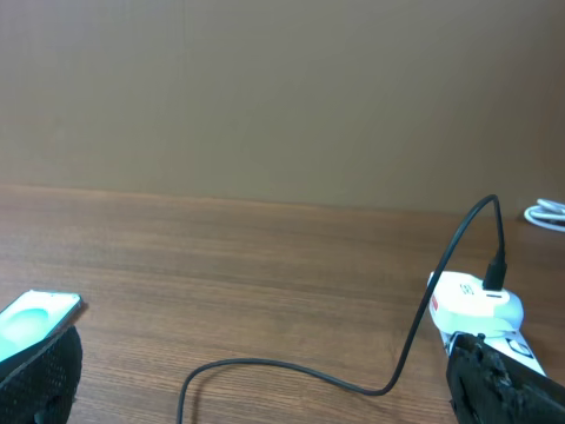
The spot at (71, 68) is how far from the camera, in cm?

Roughly 59.1 cm.

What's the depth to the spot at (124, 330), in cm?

Approximately 36.2 cm.

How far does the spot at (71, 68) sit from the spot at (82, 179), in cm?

Somewhere around 19.1 cm.

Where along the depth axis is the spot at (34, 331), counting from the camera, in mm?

Depth: 343 mm.

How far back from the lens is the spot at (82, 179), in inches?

About 26.5 in from the camera.

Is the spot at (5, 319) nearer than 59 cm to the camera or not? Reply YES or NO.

YES.

